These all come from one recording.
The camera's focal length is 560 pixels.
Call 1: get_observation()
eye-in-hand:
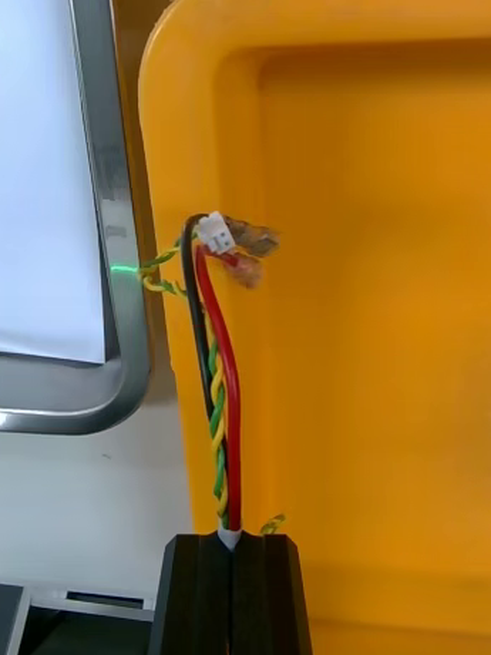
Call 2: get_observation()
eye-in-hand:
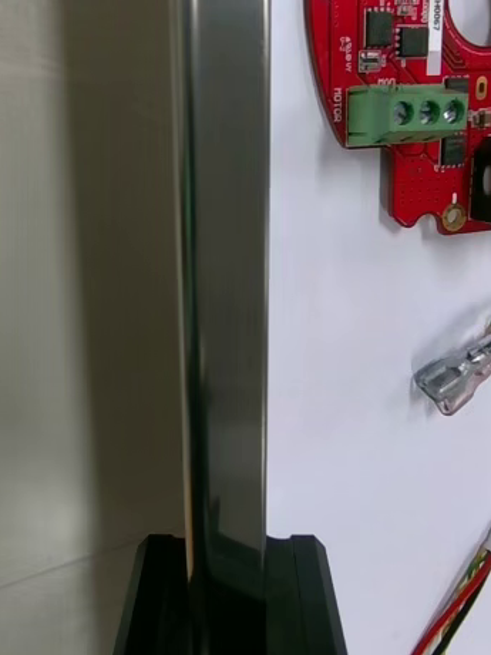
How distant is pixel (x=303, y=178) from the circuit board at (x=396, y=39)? 3.5 cm
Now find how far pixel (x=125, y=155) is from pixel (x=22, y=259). 2.5 cm
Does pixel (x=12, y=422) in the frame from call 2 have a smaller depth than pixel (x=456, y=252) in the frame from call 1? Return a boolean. true
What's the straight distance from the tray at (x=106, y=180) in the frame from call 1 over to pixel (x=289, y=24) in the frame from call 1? 8.1 cm
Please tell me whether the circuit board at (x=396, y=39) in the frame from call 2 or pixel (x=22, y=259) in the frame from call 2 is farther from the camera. the circuit board at (x=396, y=39) in the frame from call 2
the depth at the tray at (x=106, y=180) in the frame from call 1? 16.6 cm
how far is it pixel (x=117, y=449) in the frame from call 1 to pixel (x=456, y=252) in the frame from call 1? 16.7 cm
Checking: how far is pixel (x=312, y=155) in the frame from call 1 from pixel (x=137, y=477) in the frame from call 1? 16.9 cm
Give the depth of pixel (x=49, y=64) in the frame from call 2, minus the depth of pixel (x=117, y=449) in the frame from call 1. -17.5 cm
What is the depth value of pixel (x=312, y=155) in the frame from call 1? 18.1 cm
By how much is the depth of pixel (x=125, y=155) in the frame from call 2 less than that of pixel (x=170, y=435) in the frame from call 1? 15.6 cm
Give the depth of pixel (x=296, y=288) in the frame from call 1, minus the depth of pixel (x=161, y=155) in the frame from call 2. 10.9 cm
